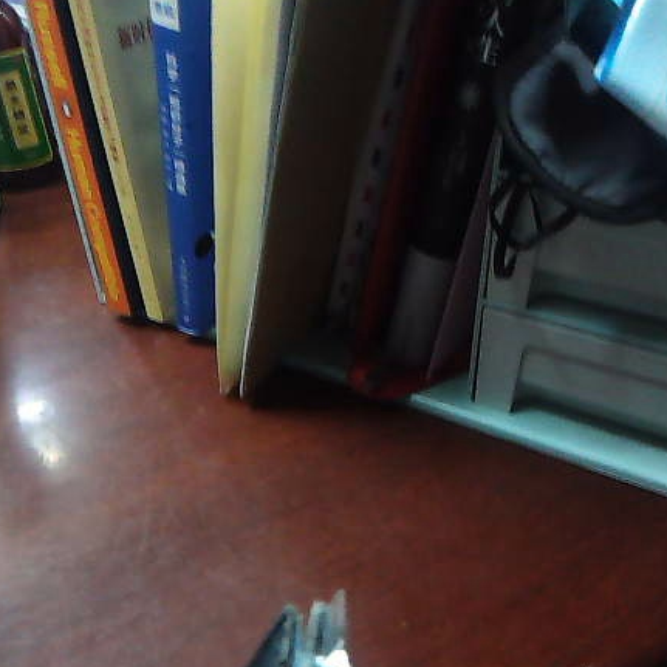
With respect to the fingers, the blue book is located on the left.
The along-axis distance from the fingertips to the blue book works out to 26cm.
